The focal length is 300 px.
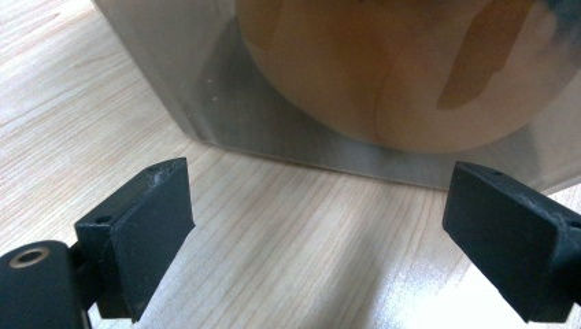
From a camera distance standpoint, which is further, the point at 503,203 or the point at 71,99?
the point at 71,99

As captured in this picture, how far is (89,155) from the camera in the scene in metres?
0.152

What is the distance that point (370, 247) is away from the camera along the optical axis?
0.434ft

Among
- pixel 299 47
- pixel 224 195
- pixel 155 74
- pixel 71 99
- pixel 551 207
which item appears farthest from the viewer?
pixel 71 99

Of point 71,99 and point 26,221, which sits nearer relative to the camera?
point 26,221

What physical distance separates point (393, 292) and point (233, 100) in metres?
0.103

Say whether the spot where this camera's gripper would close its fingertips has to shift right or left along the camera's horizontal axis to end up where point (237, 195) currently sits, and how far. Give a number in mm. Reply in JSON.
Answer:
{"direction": "left", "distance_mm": 35}

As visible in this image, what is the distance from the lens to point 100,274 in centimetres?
6.5

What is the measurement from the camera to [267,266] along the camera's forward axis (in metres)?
0.127

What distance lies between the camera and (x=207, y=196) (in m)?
0.143

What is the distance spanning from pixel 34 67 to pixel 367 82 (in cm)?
20.6

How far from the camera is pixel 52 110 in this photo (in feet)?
0.547

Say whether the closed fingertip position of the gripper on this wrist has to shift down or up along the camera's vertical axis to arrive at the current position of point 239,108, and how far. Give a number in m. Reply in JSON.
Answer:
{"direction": "up", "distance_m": 0.031}

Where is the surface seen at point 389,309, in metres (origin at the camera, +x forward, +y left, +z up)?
(0.120, -0.040, -0.058)

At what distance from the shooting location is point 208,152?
15.5cm

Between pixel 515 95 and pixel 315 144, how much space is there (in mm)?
73

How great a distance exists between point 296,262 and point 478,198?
0.248 ft

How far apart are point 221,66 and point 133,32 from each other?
0.109 ft

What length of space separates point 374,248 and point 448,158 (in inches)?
2.08

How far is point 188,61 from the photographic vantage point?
110 mm

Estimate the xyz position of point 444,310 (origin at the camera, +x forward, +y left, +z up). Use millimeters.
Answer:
(120, -63, -59)

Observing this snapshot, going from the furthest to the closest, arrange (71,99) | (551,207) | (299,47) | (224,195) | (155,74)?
1. (71,99)
2. (224,195)
3. (155,74)
4. (299,47)
5. (551,207)

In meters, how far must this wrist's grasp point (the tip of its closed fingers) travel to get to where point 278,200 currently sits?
0.034

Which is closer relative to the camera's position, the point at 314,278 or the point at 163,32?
the point at 163,32

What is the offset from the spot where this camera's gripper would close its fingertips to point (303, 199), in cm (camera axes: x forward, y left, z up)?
(3.0, 0.3, -0.9)

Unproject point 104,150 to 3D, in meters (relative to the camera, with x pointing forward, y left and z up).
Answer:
(0.154, 0.097, 0.008)

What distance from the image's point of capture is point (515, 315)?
0.120 meters
